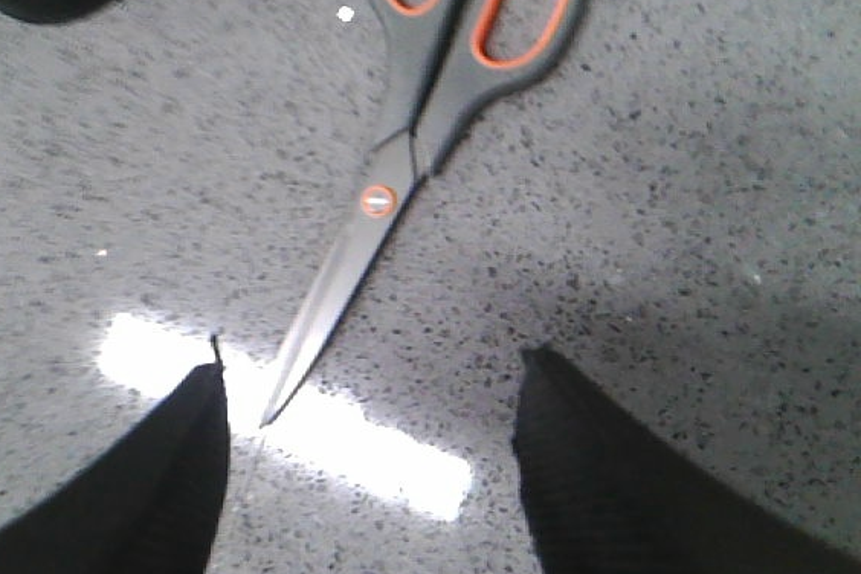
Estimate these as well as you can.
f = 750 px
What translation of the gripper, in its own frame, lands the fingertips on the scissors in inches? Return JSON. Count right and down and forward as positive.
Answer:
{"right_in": 0.9, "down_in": -1.1, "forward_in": 5.5}
